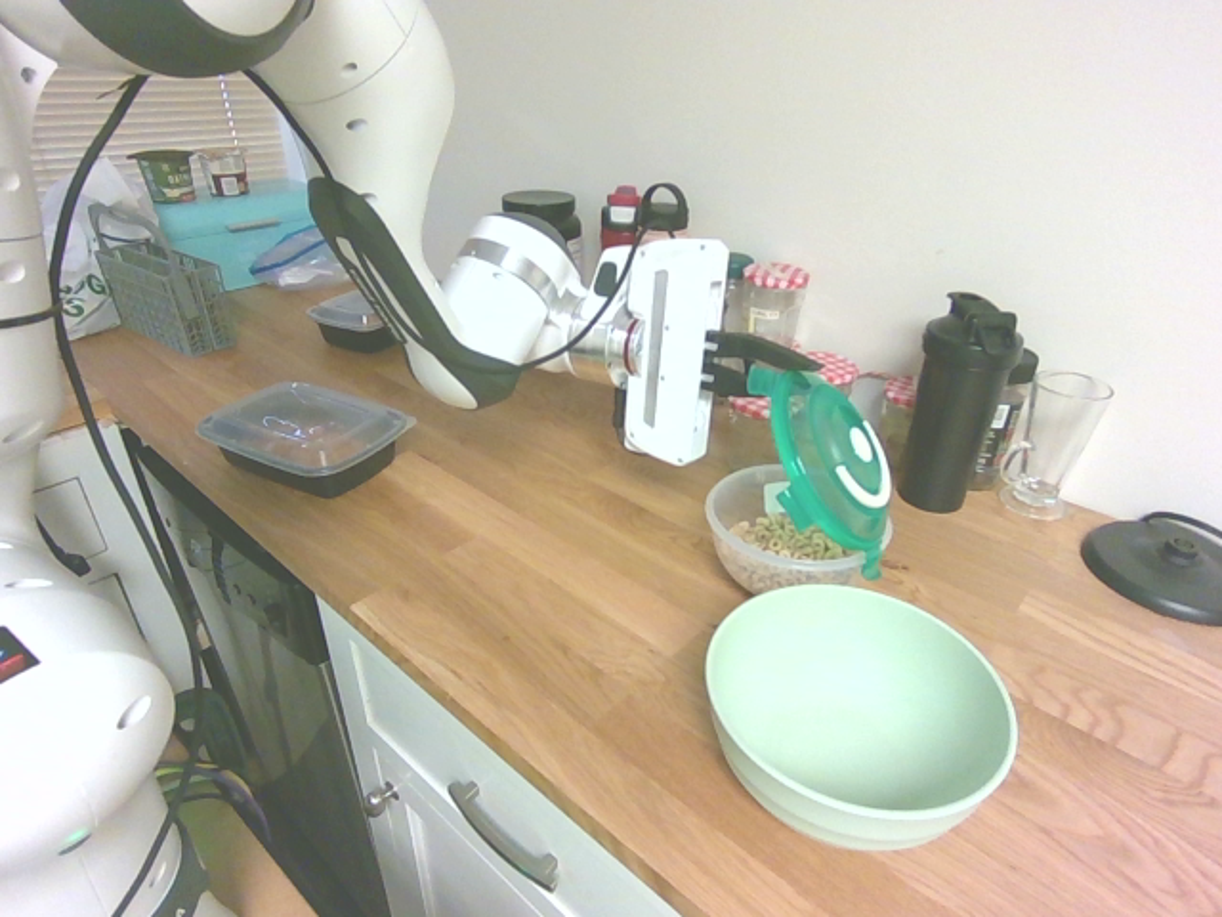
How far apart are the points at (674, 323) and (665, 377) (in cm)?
4.9
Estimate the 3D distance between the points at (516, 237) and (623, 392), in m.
0.174
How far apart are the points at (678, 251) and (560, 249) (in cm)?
10.7
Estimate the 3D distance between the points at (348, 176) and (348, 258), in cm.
6.7
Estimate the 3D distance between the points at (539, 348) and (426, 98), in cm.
28.5
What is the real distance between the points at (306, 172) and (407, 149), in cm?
7.2
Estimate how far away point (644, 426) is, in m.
0.694
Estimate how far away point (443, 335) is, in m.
0.576
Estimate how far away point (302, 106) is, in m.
0.434
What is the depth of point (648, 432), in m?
0.693
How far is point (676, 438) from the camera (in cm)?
67.6
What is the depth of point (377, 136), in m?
0.451
